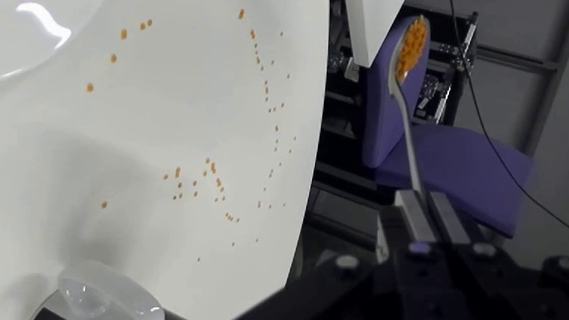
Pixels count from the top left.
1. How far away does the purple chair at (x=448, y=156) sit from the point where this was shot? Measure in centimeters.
About 173.3 centimeters.
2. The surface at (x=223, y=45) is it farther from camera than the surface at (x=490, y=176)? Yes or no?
No.
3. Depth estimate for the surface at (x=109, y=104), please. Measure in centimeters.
About 33.8 centimeters.
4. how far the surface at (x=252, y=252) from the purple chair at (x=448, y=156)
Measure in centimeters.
About 126.6 centimeters.
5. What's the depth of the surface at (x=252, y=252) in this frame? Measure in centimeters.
About 63.0 centimeters.
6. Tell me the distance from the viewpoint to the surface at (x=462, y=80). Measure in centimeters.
About 215.7 centimeters.
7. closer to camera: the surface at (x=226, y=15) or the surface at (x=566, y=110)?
The surface at (x=226, y=15).
